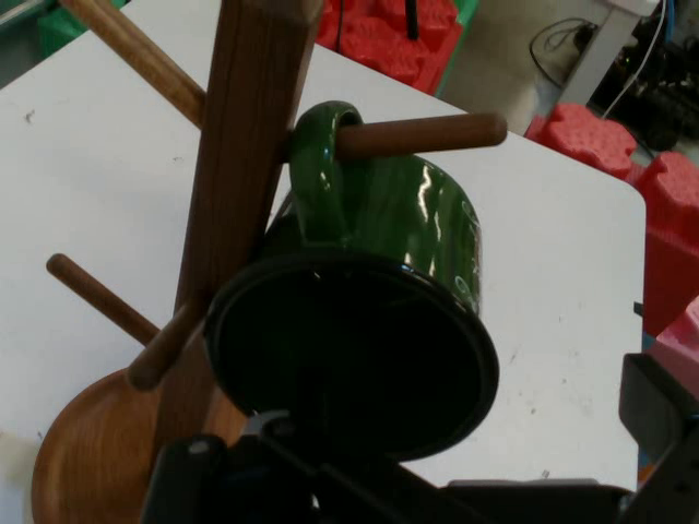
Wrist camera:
* **mug in view:** Yes.
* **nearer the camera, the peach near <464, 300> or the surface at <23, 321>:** Not in the image.
